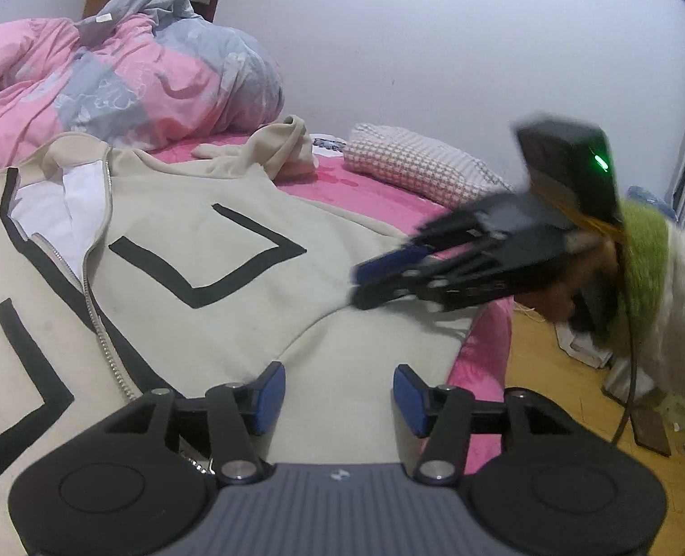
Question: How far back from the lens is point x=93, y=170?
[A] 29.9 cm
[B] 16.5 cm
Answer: A

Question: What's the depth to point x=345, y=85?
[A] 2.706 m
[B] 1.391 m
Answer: B

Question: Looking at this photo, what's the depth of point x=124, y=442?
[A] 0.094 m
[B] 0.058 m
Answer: B

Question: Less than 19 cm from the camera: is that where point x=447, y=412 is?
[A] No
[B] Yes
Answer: B

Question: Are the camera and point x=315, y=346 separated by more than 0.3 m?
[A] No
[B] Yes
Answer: A

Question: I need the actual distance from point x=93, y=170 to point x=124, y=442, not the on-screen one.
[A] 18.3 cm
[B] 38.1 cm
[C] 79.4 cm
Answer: B

